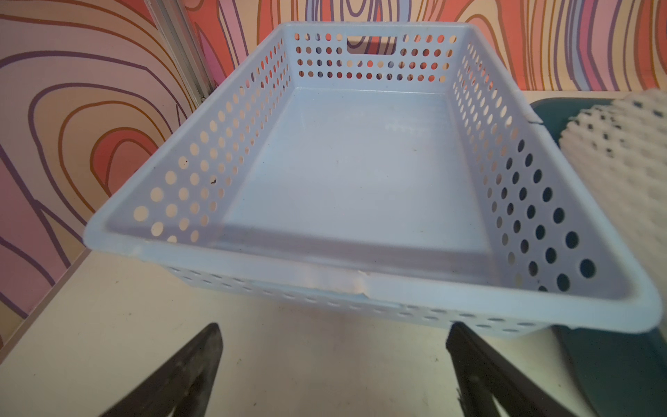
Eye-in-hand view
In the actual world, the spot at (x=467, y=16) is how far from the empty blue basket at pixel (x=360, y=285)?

About 41.0 centimeters.

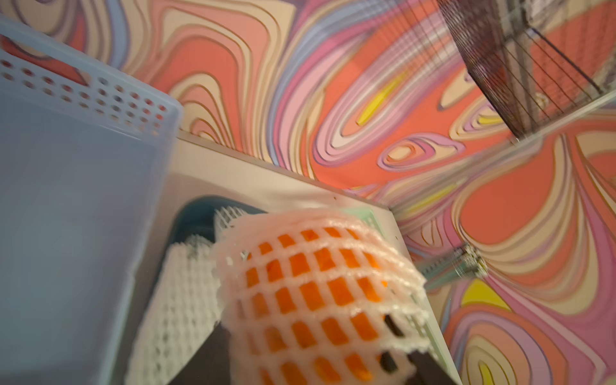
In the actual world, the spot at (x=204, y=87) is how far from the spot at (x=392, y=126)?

About 40.6 centimeters.

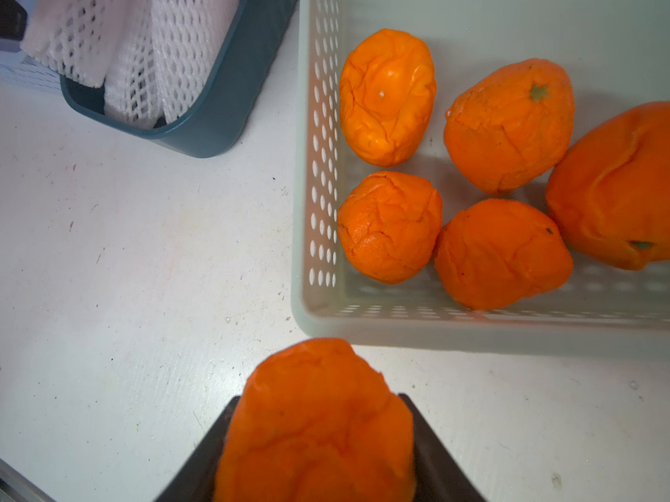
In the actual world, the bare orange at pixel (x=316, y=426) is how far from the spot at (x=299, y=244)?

About 9.3 centimeters.

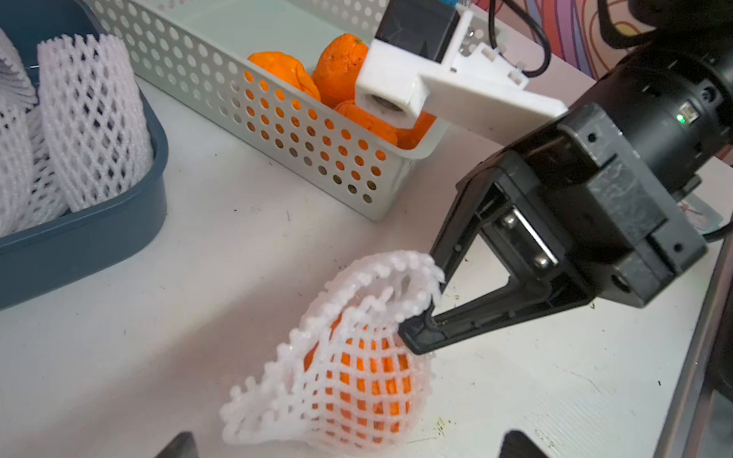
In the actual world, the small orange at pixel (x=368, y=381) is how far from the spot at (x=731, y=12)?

About 19.0 centimeters.

